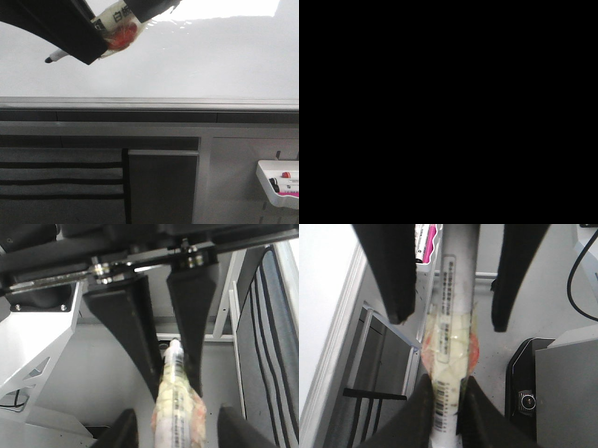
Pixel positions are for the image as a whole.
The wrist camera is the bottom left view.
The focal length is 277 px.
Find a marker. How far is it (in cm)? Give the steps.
Position in the image: (176, 414)
Edges: (153, 415), (191, 416)
Span in the image = √((191 − 153)² + (416 − 415)²) = 38 px
Actual span ≈ 1.6 cm
Depth = focal length × actual span ÷ span in the image = 277 × 1.6 ÷ 38 = 11.7 cm
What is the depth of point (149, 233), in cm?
11.3
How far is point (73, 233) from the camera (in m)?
0.111
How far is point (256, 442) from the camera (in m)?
0.084
